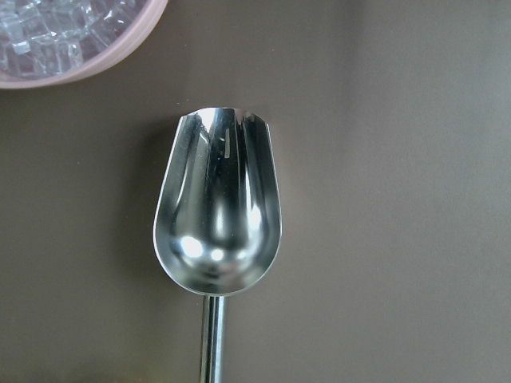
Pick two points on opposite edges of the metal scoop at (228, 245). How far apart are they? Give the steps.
Actual size ≈ 9.4 cm
Edge pixels: (154, 245), (278, 245)
Apparent size = 278 − 154 = 124 px
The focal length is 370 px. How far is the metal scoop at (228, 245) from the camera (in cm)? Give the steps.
Depth = focal length × actual size / apparent size = 370 × 9.4 / 124 = 28.0 cm
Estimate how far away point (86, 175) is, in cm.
31.7
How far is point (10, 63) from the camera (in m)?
0.24
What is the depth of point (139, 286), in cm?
32.9
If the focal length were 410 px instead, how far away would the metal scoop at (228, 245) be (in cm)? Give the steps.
Depth = focal length × actual size / apparent size = 410 × 9.4 / 124 = 31.1 cm
